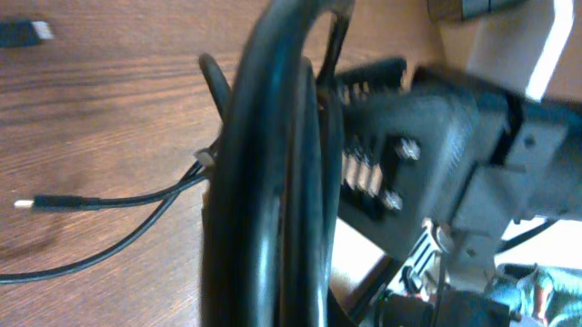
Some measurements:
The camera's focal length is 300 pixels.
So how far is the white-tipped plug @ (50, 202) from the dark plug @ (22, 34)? I get 11.2 centimeters.
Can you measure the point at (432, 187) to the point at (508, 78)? Just about 6.3 centimeters.
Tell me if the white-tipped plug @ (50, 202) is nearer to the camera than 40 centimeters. Yes.
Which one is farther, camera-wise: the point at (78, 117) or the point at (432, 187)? Farther: the point at (78, 117)
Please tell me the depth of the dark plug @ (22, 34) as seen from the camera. Approximately 19.2 centimeters.
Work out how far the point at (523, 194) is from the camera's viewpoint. Looks like 10.0 centimeters.
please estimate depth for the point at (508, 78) Roughly 12.1 centimeters from the viewpoint.
